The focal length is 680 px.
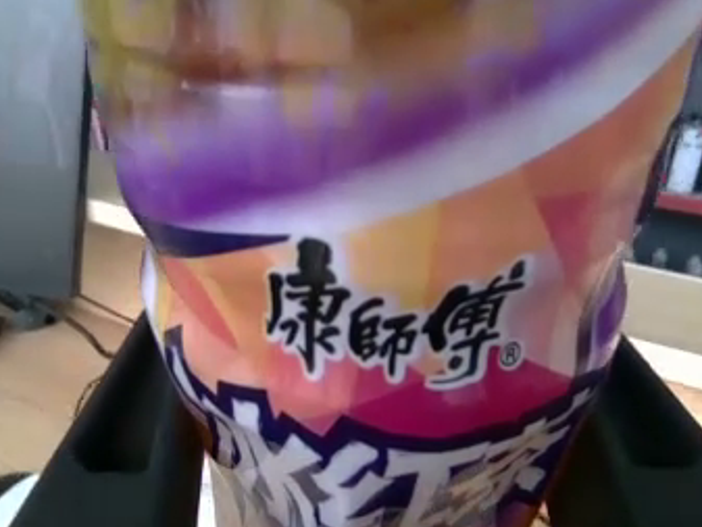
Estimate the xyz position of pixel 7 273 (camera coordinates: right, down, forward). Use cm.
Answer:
(-27.8, 0.8, 53.3)

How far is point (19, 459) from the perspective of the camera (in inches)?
19.69

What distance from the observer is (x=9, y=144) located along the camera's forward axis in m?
0.520

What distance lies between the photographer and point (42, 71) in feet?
1.671

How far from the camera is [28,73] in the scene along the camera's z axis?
0.511 m

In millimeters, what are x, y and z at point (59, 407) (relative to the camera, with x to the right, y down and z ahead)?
(-251, 123, 565)

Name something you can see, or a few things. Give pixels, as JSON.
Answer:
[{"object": "bottle", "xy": [378, 334]}]

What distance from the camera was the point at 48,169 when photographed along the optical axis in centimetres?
51.7

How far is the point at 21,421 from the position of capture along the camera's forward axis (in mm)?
542

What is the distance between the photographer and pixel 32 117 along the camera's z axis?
1.689 feet

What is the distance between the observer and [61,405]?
56.8 centimetres
